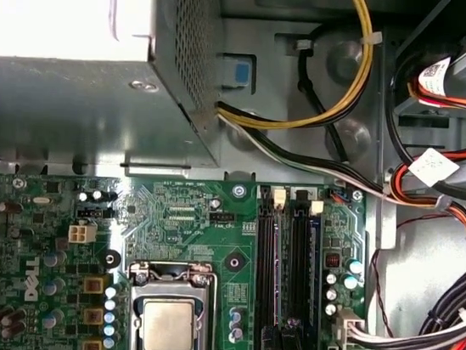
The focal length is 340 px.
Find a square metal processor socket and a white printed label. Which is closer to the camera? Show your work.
Square metal processor socket: pixel (167, 318), depth: about 19.7 cm
White printed label: pixel (433, 167), depth: about 13.7 cm
Comparison: 13.7 < 19.7
Answer: white printed label
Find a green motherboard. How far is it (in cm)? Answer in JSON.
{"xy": [69, 237], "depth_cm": 19.0}
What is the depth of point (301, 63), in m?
0.218
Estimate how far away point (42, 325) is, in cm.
20.0
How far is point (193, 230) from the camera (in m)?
0.204
